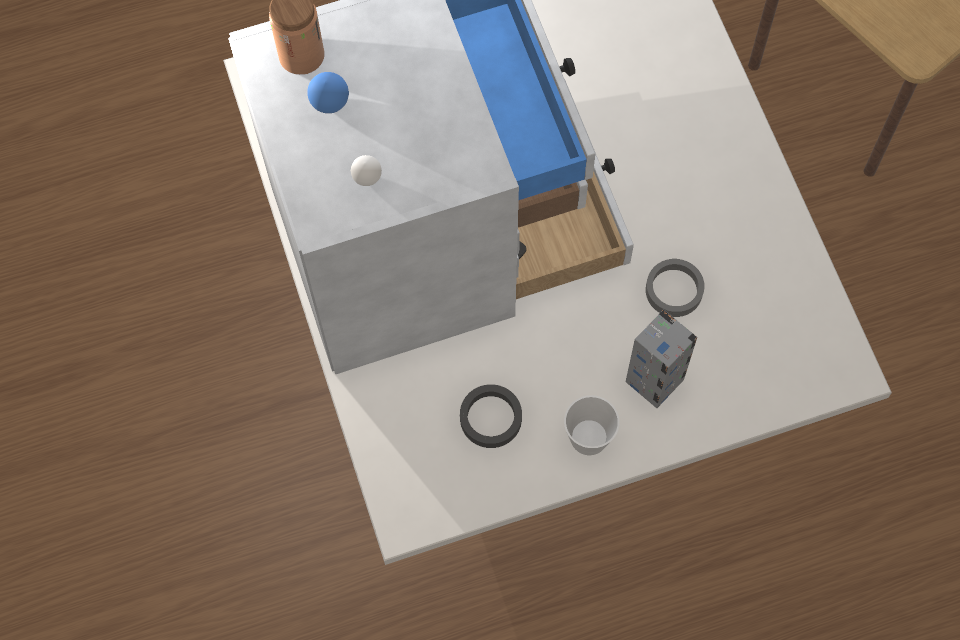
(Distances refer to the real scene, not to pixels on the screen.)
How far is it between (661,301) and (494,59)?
0.520 m

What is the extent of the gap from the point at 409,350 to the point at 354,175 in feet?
1.707

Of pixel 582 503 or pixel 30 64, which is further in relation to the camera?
pixel 30 64

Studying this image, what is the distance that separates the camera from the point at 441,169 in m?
2.283

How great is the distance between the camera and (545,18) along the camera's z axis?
293.4 cm

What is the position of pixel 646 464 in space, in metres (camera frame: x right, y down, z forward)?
(0.267, 0.232, 2.624)

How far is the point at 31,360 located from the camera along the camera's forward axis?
3659 millimetres

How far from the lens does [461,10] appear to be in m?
2.462

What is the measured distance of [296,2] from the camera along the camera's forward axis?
223.3cm

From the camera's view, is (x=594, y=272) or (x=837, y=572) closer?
(x=594, y=272)

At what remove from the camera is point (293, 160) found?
2290mm

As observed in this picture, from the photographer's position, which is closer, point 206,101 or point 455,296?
point 455,296

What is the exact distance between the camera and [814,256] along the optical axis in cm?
275.6

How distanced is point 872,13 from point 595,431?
131.2 centimetres

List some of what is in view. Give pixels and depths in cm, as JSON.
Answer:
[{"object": "box", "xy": [660, 358], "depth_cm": 248.3}]

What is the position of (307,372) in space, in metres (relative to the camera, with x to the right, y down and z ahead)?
(-0.384, 0.117, 3.642)

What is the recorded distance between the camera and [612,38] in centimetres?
291.8

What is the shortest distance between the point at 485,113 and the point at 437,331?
1.557 feet
